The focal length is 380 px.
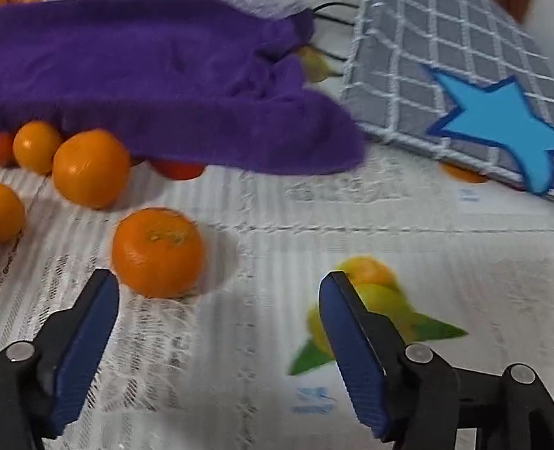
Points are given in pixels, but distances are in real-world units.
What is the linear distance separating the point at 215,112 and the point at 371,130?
0.350 ft

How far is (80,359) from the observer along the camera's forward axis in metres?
0.077

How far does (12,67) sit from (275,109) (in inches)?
10.17

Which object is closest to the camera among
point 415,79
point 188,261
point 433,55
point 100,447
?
point 100,447

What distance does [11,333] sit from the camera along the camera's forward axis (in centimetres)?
13.7

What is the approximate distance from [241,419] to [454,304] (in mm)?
121

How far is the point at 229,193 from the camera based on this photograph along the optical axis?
0.213 m

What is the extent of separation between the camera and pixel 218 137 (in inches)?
8.43

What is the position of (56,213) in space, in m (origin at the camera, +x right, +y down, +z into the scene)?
(-0.121, -0.004, 0.185)

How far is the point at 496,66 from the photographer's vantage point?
1.043 feet

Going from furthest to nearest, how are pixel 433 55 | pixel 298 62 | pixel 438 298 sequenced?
pixel 433 55
pixel 298 62
pixel 438 298

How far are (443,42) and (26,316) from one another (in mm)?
406

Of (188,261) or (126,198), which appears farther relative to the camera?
(126,198)

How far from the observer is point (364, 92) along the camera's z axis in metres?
0.259

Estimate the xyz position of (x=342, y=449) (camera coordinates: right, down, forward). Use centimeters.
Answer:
(2.9, 9.0, 13.2)

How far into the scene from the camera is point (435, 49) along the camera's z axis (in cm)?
32.2

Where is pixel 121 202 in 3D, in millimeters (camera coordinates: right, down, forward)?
(-86, -12, 198)

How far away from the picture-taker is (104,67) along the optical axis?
10.82 inches

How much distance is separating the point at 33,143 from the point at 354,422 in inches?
8.61

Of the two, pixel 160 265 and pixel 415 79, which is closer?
pixel 160 265

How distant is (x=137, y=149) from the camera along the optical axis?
0.216 m

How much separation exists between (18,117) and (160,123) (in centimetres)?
9.4
